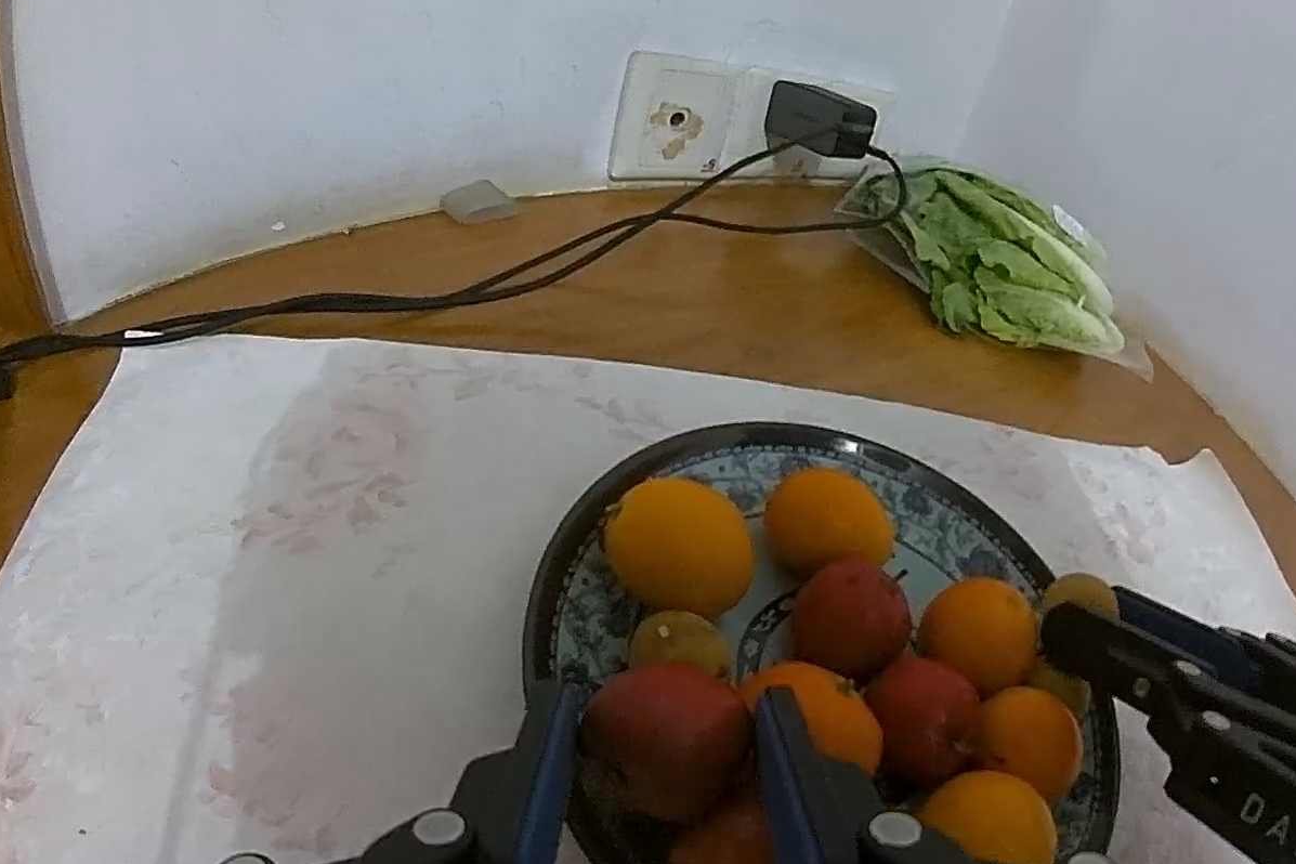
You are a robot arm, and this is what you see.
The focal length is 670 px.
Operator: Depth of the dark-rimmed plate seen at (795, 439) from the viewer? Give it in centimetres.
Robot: About 21.6cm
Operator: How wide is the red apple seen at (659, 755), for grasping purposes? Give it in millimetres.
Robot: About 26mm
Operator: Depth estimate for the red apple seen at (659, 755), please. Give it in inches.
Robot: About 4.2in
